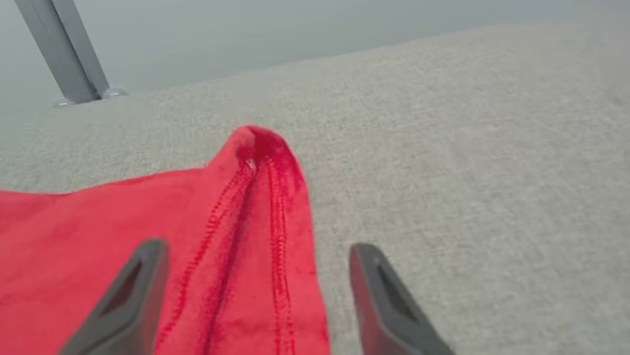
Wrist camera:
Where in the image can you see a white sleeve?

This photo doesn't show any white sleeve.

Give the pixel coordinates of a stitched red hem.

[267, 273]

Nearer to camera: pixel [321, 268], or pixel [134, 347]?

Going with pixel [134, 347].

